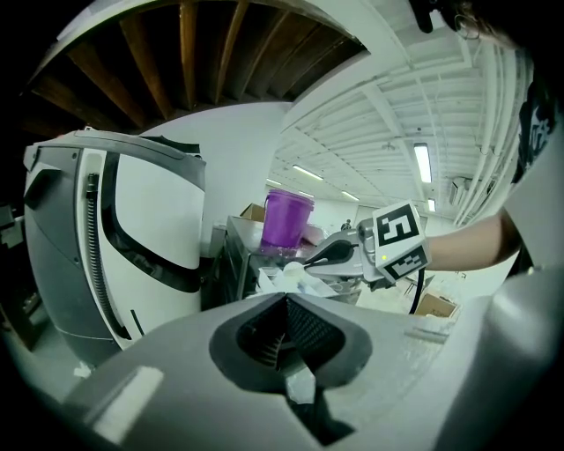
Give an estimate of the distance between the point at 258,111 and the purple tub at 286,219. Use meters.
approx 1.81 m
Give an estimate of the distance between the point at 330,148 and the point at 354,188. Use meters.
approx 2.42 m
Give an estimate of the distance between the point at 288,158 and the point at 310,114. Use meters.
approx 2.30 m
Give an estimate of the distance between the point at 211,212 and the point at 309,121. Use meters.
approx 2.17 m
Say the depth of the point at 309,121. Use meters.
The point at 309,121 sits about 1.92 m away.
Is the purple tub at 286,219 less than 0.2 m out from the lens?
no
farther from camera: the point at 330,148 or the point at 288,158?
The point at 288,158 is further.
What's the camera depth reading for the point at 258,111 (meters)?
Looks like 1.39 m.
